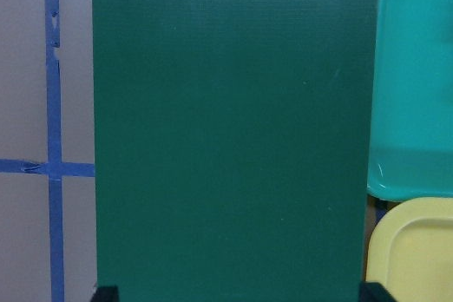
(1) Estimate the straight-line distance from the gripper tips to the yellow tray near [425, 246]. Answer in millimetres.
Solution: 197 millimetres
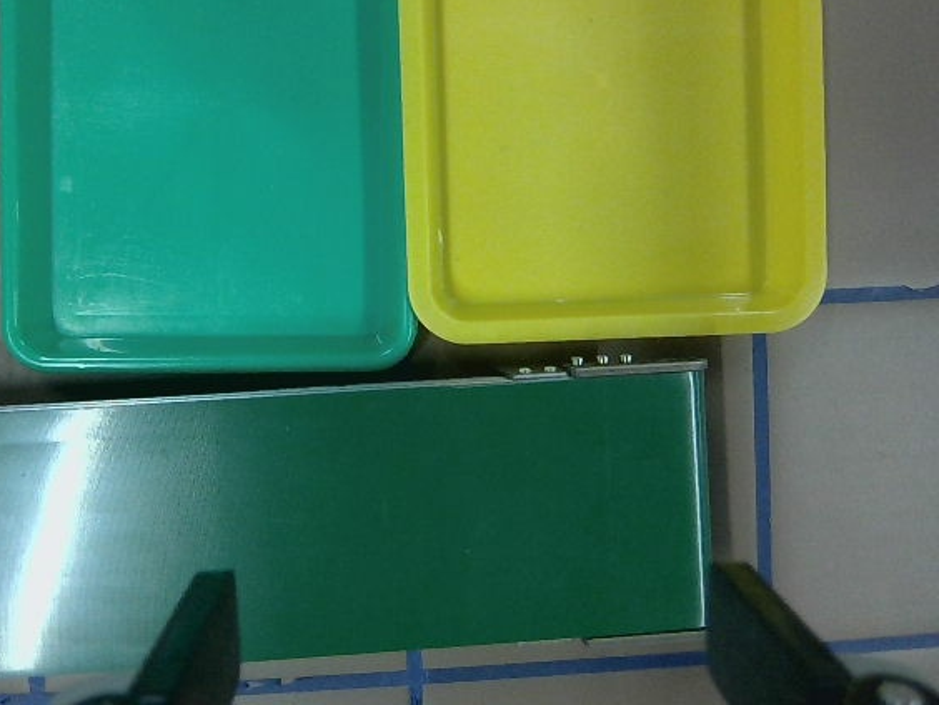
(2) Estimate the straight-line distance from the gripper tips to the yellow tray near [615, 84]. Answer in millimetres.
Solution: 421 millimetres
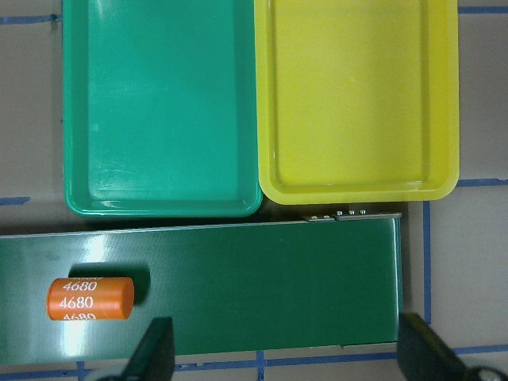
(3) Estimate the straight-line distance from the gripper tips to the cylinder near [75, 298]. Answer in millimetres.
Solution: 333 millimetres
